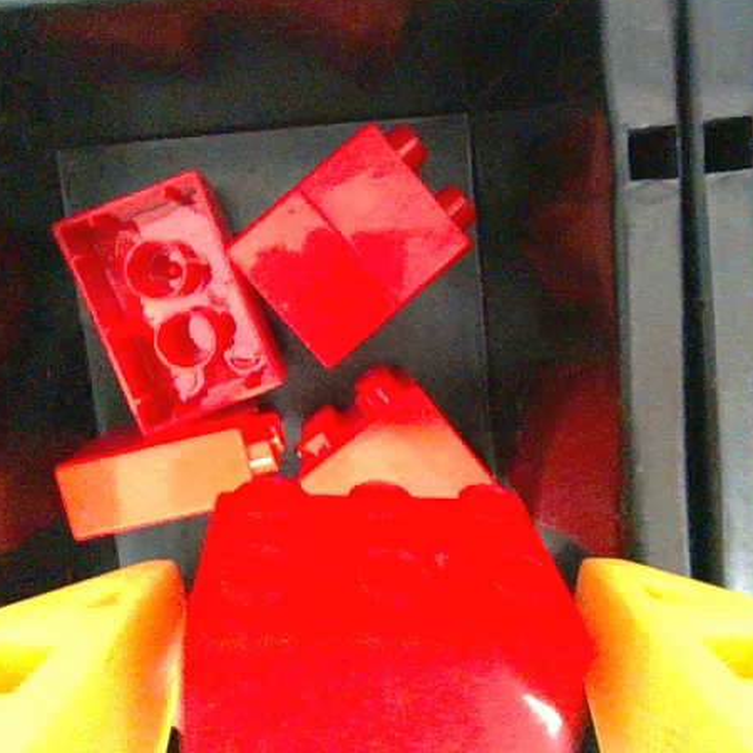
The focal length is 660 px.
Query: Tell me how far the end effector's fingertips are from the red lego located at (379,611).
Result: Roughly 2.2cm.
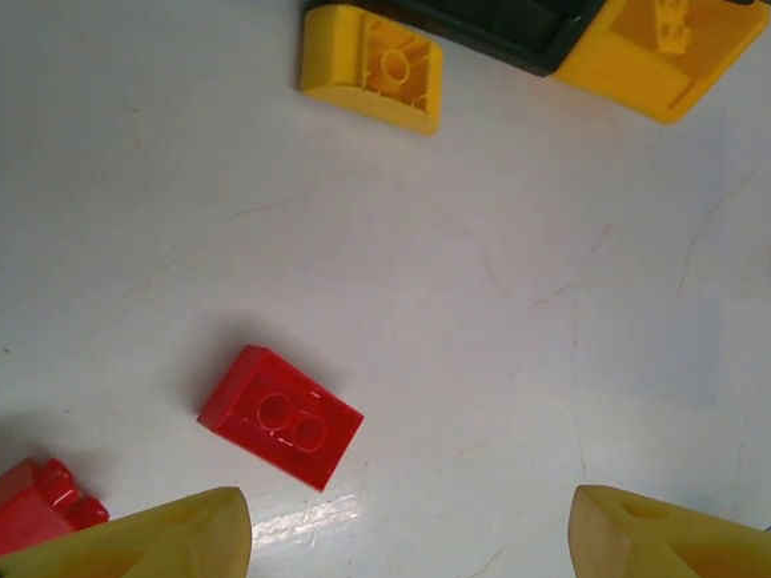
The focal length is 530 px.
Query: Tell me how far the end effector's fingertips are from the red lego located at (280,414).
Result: Roughly 9.5cm.
